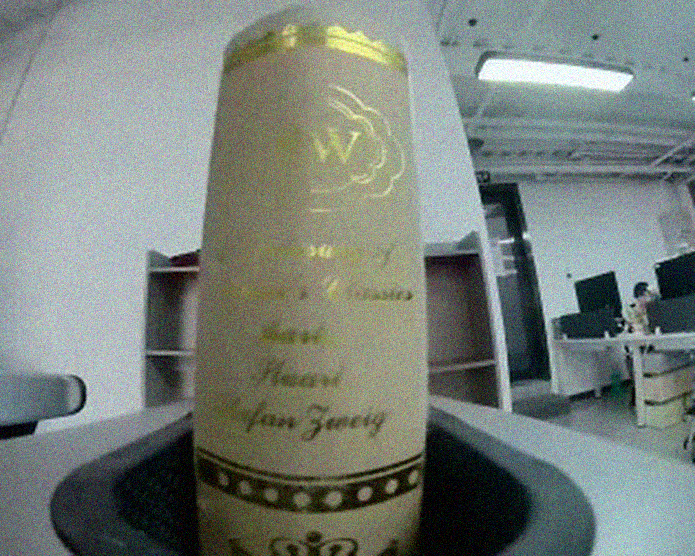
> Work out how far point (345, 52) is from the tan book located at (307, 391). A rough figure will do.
0.08 m
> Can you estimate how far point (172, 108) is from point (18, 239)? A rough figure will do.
0.79 m
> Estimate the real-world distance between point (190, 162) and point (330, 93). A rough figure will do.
1.11 m
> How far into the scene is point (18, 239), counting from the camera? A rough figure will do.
0.91 m
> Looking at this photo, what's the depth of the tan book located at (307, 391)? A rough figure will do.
0.06 m
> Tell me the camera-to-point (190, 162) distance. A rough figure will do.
0.99 m
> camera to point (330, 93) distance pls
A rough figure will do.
0.07 m
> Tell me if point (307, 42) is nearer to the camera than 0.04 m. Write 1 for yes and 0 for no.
0
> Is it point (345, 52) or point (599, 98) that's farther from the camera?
point (599, 98)
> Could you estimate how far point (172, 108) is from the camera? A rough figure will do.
1.02 m
